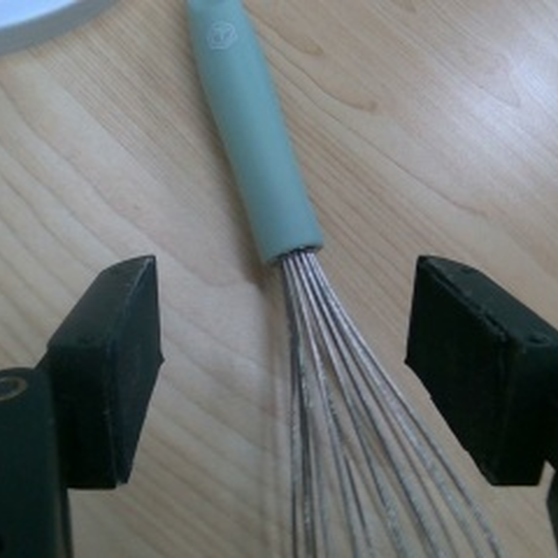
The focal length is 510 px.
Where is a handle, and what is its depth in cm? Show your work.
Pixel: (254, 140)
Edge pixels: (219, 135), (283, 113)
Size in pixels = √((283 − 219)² + (135 − 113)²) = 68 px
Physical size ≈ 2.4 cm
Distance = focal length × physical size / size in pixels = 510 × 2.4 / 68 = 18.0 cm
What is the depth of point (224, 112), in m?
0.180
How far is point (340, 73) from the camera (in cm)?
21.6
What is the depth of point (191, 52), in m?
0.201
